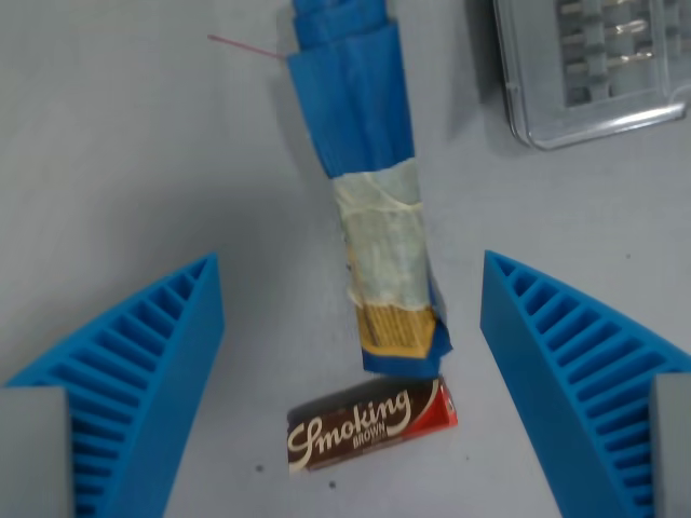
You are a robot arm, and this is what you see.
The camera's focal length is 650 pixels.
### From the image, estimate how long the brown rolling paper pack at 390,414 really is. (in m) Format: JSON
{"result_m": 0.075}

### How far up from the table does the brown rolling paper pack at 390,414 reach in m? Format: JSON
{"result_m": 0.023}

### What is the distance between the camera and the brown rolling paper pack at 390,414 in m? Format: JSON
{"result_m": 0.286}

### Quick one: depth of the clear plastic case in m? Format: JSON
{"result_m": 0.226}

